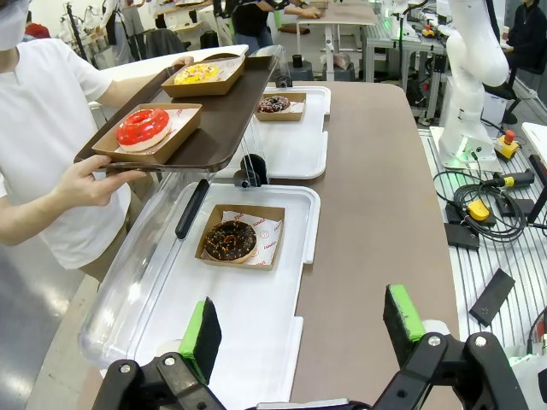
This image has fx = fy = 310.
how much farther the spot at pixel 510,128 is than the spot at pixel 274,196: 1516 millimeters
the spot at pixel 341,252 distance to camera: 541 millimeters
farthest of the spot at pixel 242,383 and the spot at pixel 357,119: the spot at pixel 357,119
camera range gap the spot at pixel 133,74 over the spot at pixel 201,285: 956 millimeters
